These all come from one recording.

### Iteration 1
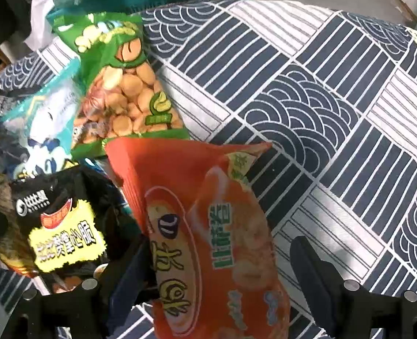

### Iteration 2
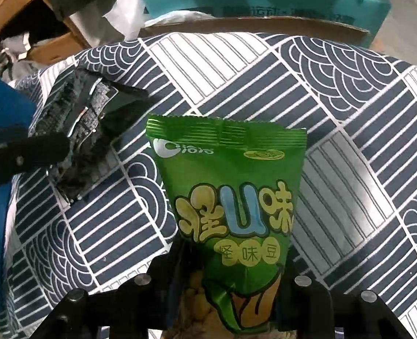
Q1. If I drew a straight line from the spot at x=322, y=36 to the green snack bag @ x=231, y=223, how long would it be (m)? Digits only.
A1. 0.313

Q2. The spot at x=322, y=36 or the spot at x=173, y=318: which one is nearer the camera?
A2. spot at x=173, y=318

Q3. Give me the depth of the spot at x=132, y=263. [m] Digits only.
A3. 0.149

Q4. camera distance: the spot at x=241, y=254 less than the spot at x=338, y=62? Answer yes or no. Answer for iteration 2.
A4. yes

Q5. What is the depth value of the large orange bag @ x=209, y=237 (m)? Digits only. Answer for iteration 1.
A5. 0.107

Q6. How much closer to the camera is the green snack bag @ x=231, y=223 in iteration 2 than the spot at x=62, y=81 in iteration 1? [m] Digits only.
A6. 0.064

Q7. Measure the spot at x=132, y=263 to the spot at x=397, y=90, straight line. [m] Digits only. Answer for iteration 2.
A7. 0.235

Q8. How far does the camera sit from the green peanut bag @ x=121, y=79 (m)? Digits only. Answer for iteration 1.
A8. 0.115

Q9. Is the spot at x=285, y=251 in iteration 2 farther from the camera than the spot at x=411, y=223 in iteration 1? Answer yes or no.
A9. no

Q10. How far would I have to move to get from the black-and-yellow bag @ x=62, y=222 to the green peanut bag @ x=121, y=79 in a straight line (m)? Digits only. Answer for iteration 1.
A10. 0.085

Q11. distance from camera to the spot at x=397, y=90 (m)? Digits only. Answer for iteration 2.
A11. 0.114

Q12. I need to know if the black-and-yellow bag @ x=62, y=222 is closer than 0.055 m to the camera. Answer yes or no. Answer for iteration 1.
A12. no

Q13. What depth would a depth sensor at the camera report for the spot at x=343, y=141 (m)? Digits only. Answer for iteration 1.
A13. 0.142

